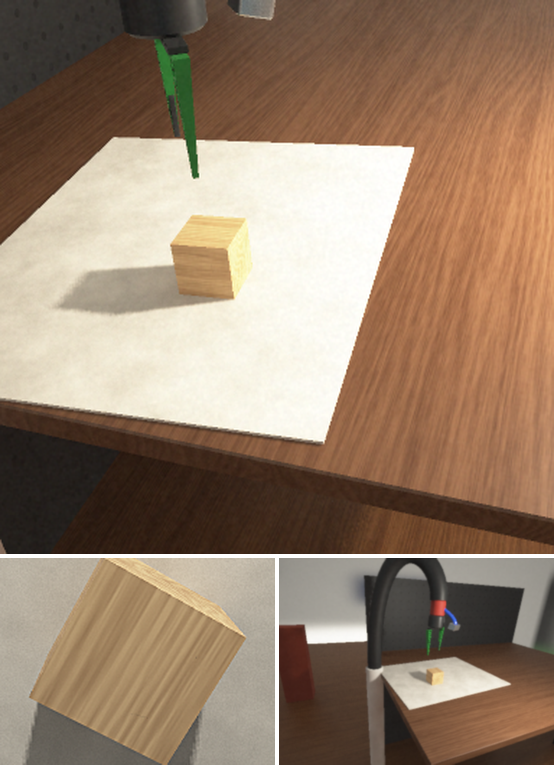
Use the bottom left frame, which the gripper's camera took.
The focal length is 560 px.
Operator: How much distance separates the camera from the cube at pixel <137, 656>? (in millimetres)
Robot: 210 millimetres
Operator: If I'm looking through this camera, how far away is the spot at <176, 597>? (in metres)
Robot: 0.205 metres
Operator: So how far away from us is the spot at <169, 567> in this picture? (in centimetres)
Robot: 26.0 centimetres
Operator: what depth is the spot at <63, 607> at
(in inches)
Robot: 10.4 inches
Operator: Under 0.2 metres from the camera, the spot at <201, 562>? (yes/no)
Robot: No
